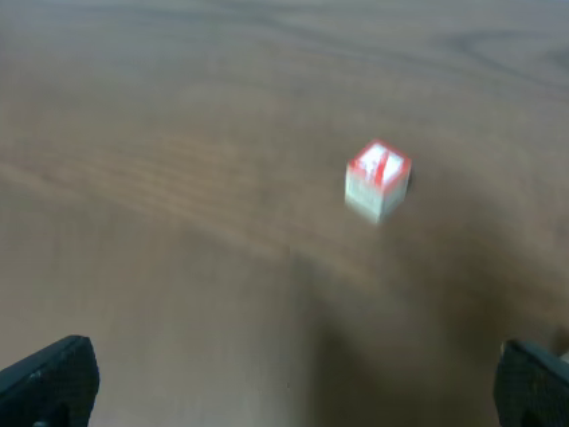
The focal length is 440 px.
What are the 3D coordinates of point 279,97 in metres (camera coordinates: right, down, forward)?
(-0.004, -0.095, 0.354)

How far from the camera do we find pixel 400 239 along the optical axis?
271 millimetres

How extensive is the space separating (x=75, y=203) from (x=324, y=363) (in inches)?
7.97

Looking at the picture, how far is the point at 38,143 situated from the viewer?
345 mm

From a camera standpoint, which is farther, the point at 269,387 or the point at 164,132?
the point at 164,132

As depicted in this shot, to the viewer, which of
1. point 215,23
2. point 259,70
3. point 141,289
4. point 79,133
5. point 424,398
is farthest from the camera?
point 215,23

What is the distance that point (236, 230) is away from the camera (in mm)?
284

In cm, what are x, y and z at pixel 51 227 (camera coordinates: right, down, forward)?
(-15.7, 0.9, 29.6)

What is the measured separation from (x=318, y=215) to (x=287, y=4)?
25.8 cm

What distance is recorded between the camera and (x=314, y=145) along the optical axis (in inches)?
12.64

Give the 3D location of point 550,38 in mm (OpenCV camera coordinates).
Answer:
(234, -154, 372)

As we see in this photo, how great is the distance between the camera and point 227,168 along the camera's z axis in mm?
314

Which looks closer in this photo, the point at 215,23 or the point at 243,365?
the point at 243,365

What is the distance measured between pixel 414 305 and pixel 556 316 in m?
0.077

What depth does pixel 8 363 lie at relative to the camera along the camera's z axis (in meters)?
0.245

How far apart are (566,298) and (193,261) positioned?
219 mm

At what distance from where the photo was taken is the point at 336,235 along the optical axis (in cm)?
27.6

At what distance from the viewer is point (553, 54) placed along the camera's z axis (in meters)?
0.361

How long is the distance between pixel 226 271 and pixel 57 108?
0.224m

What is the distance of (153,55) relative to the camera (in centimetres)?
40.0

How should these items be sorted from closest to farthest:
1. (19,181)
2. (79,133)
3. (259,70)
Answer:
(19,181)
(79,133)
(259,70)

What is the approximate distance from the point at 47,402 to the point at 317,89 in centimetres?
31.6

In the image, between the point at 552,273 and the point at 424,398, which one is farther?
the point at 552,273
